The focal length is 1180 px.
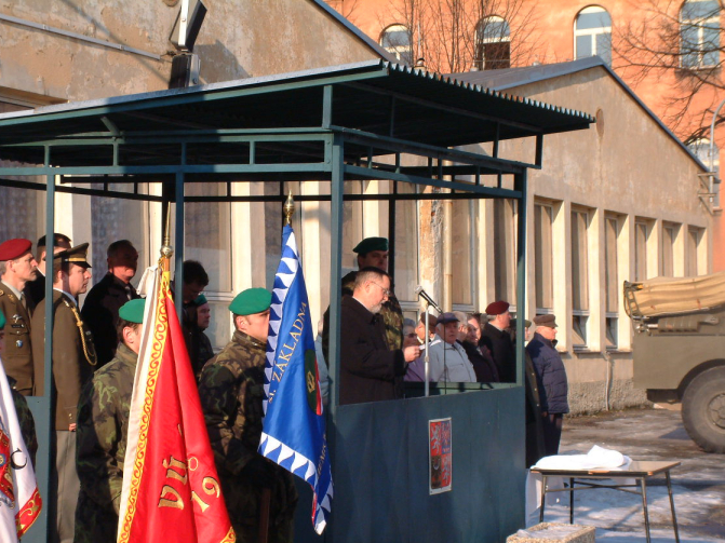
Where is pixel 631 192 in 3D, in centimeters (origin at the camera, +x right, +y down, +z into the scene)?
(525, -154, 2312)

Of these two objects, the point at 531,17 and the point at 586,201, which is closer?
the point at 586,201

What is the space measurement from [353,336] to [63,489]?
74.4 inches

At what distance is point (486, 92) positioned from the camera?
6723 mm

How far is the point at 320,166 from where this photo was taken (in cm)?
615

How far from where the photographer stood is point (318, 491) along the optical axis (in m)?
5.70

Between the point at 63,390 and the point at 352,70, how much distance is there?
2.41 meters

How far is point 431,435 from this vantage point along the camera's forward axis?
6933 mm

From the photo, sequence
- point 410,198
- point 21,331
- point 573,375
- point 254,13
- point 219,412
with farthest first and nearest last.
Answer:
point 573,375 > point 254,13 > point 410,198 > point 21,331 > point 219,412

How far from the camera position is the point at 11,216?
1019 centimetres

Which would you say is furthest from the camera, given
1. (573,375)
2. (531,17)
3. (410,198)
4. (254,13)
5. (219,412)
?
(531,17)

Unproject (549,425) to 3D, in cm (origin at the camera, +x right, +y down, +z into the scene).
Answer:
(168, 139, 1065)

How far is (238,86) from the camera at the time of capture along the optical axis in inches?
237

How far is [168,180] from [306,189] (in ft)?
18.9

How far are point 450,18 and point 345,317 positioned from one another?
69.6ft

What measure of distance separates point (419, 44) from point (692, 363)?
12.2 metres

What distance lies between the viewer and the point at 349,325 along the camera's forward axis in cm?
686

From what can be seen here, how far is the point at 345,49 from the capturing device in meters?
14.7

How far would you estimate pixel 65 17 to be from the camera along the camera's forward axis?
10.6 m

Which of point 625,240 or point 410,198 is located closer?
point 410,198

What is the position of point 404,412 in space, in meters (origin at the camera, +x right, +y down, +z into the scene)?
(0.24, 0.80, 6.68)

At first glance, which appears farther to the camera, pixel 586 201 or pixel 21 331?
pixel 586 201

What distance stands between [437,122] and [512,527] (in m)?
2.80
